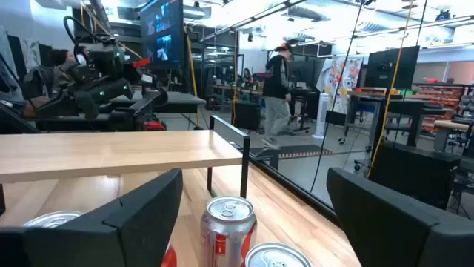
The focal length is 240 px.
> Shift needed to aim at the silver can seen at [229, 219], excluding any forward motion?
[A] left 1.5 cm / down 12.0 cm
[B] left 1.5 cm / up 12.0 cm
[A] left 1.5 cm / down 12.0 cm
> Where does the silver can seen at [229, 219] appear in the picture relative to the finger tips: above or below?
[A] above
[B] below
[B] below
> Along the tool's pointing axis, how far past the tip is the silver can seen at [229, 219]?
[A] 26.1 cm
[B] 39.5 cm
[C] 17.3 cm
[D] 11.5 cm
[D] 11.5 cm
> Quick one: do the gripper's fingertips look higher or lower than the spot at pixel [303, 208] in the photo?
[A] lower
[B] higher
[B] higher
